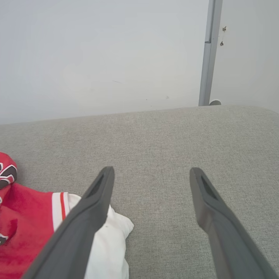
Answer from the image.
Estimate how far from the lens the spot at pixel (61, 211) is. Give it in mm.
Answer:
About 220 mm.
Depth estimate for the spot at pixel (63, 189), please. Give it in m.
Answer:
I'd estimate 0.272 m.
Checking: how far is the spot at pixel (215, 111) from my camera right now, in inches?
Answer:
16.3 in.
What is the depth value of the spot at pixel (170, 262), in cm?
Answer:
Around 19.5 cm.
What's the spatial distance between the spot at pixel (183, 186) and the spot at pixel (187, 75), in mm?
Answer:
That's roughly 390 mm.
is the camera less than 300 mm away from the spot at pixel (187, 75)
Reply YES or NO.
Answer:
NO
